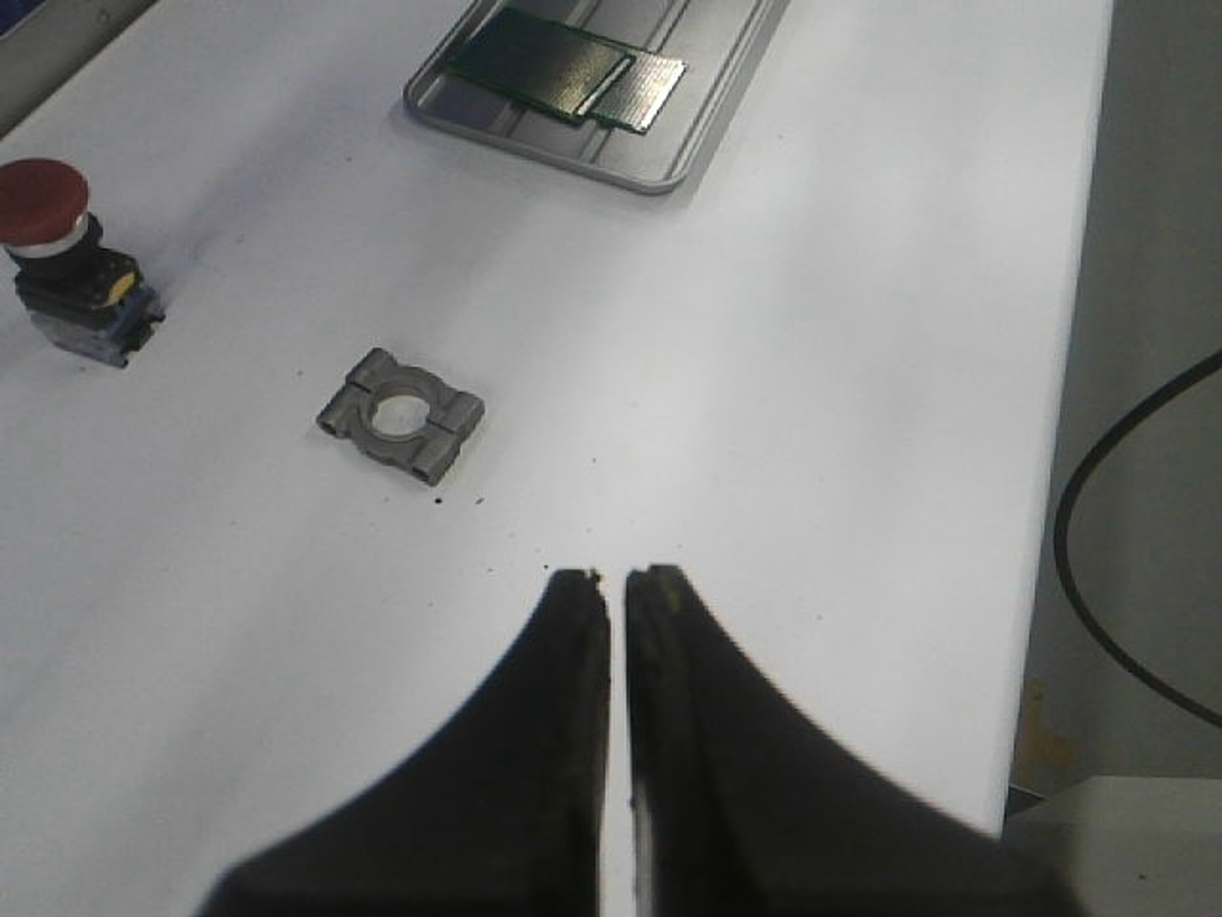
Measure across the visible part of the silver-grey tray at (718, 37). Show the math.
Actual span ≈ 16.8 cm
Opposite edges: (405, 96), (737, 96)
Span in the image = 737 − 405 = 332 px
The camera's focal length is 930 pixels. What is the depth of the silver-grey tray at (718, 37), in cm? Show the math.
Distance = focal length × actual span / span in the image = 930 × 16.8 / 332 = 47.1 cm
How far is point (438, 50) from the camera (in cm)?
47.8
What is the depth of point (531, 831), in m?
0.062
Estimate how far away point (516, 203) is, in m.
0.436
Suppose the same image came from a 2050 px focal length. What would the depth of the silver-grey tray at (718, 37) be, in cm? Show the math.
Distance = focal length × actual span / span in the image = 2050 × 16.8 / 332 = 103.7 cm
